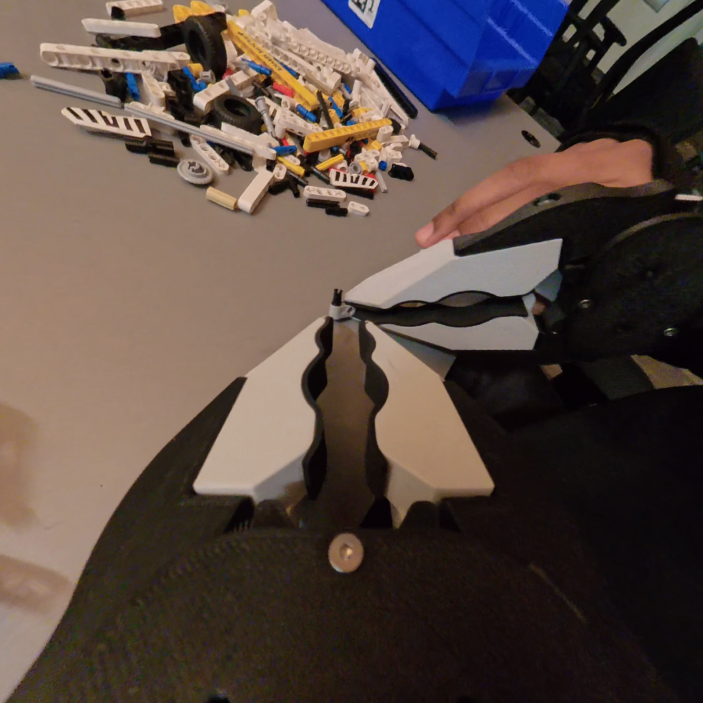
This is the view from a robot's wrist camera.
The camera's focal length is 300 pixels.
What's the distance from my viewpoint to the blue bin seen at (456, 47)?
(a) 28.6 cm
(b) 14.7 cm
a
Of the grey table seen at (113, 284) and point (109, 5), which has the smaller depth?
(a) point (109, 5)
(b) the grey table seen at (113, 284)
b
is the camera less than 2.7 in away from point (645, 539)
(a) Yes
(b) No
b
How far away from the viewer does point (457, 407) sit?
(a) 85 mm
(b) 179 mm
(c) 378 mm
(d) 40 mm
a
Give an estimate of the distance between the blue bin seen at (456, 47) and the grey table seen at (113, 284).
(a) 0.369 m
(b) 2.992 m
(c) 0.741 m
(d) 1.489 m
a
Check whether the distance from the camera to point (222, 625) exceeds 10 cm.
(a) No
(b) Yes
a
